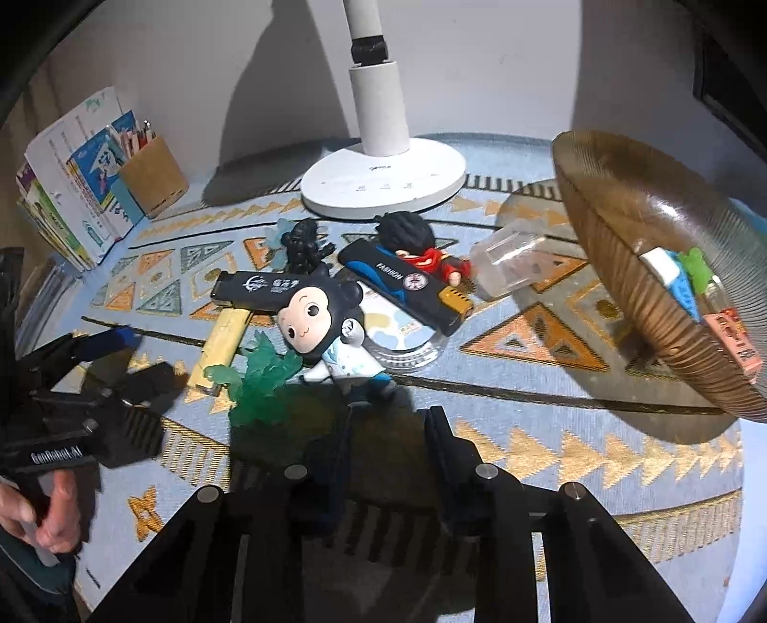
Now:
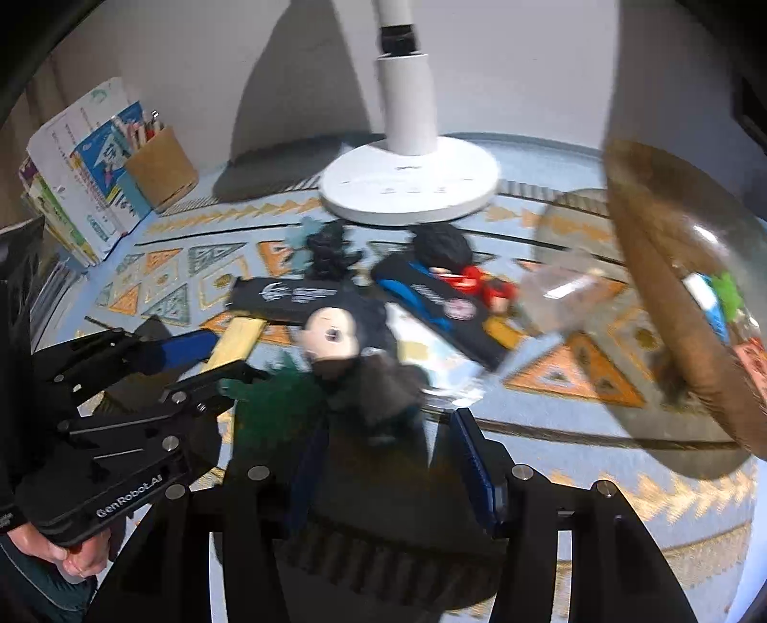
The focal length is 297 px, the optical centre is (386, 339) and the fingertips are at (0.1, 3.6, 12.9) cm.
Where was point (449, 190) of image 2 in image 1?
[416, 185]
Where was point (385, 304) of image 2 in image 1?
[353, 284]
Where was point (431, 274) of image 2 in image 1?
[394, 256]
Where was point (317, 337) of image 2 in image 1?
[296, 313]
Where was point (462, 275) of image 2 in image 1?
[424, 256]
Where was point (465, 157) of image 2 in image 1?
[433, 156]
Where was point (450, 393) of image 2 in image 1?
[410, 356]
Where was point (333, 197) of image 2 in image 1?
[312, 196]
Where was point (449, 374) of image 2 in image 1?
[408, 339]
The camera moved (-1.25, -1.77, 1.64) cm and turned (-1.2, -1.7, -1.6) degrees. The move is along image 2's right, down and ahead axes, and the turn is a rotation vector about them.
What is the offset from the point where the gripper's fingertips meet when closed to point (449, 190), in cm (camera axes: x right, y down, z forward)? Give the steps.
Match in image 1: (416, 185)
Lens distortion: too large to triangulate
Depth by eye ≈ 19.3 cm
Right of the camera ≈ 4.6 cm
Down from the camera ≈ -10.9 cm
Offset = (right, down, depth) - fingertips = (4.6, -10.9, 19.3) - (0.1, 3.6, 12.9) = (4.5, -14.5, 6.4) cm
Between the fingers? no
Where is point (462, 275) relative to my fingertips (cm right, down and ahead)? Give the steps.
Match in image 1: (424, 256)
Lens distortion: too large to triangulate
Depth by eye ≈ 14.7 cm
Right of the camera ≈ 3.9 cm
Down from the camera ≈ -3.3 cm
Offset = (right, down, depth) - fingertips = (3.9, -3.3, 14.7) - (0.1, 3.6, 12.9) = (3.8, -6.9, 1.8) cm
Between the fingers? no
